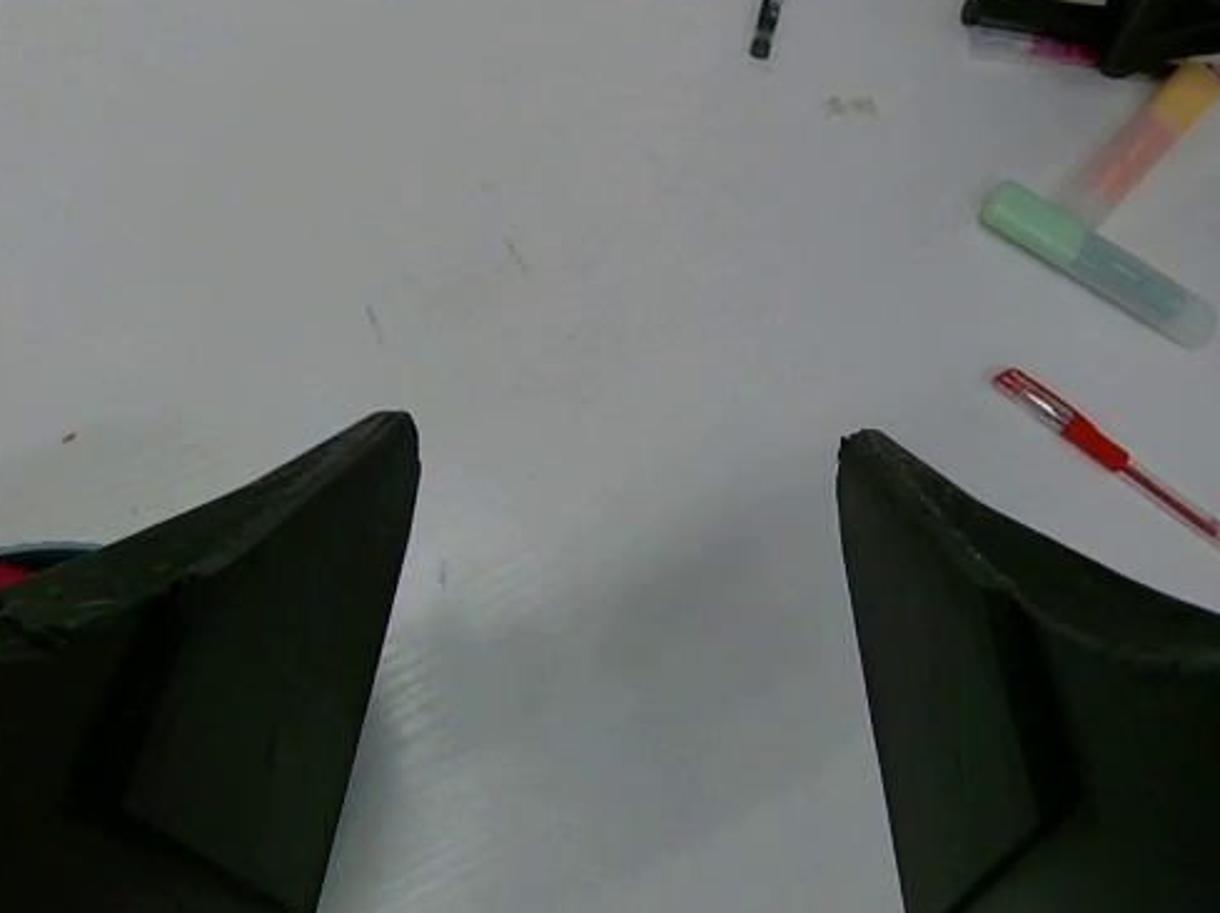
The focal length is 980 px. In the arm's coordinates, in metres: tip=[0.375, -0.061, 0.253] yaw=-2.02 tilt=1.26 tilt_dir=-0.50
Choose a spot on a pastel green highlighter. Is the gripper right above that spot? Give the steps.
Pastel green highlighter: pixel (1019, 213)
Where the gripper would land: (552, 602)
Offset right in the image ≈ 0.200 m
Offset up in the image ≈ 0.174 m
Image right, in the arm's axes = (cos(yaw), sin(yaw)) = (cos(-2.02), sin(-2.02)) = (-0.434, -0.901)
Image up, in the arm's axes = (-sin(yaw), cos(yaw)) = (0.901, -0.434)
Move = offset right × image right + offset up × image up = 0.200 × (-0.434, -0.901) + 0.174 × (0.901, -0.434) = (0.070, -0.256) m
Target = tip + move = (0.375, -0.061) + (0.070, -0.256) = (0.445, -0.317) m
Distance to move = √(0.070² + (-0.256)²) = 0.265 m
Lined up (within 0.02 m)? 0.265 ≥ 0.02, so no
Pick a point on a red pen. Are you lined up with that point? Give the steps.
Red pen: pixel (1019, 385)
Where the gripper would land: (552, 602)
Offset right in the image ≈ 0.197 m
Offset up in the image ≈ 0.096 m
Image right, in the arm's axes = (cos(yaw), sin(yaw)) = (cos(-2.02), sin(-2.02)) = (-0.434, -0.901)
Image up, in the arm's axes = (-sin(yaw), cos(yaw)) = (0.901, -0.434)
Move = offset right × image right + offset up × image up = 0.197 × (-0.434, -0.901) + 0.096 × (0.901, -0.434) = (0.001, -0.219) m
Target = tip + move = (0.375, -0.061) + (0.001, -0.219) = (0.376, -0.280) m
Distance to move = √(0.001² + (-0.219)²) = 0.219 m
Lined up (within 0.02 m)? 0.219 ≥ 0.02, so no
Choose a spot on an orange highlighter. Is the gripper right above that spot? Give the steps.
Orange highlighter: pixel (1146, 138)
Where the gripper would land: (552, 602)
Offset right in the image ≈ 0.275 m
Offset up in the image ≈ 0.224 m
Image right, in the arm's axes = (cos(yaw), sin(yaw)) = (cos(-2.02), sin(-2.02)) = (-0.434, -0.901)
Image up, in the arm's axes = (-sin(yaw), cos(yaw)) = (0.901, -0.434)
Move = offset right × image right + offset up × image up = 0.275 × (-0.434, -0.901) + 0.224 × (0.901, -0.434) = (0.082, -0.345) m
Target = tip + move = (0.375, -0.061) + (0.082, -0.345) = (0.457, -0.406) m
Distance to move = √(0.082² + (-0.345)²) = 0.355 m
Lined up (within 0.02 m)? 0.355 ≥ 0.02, so no
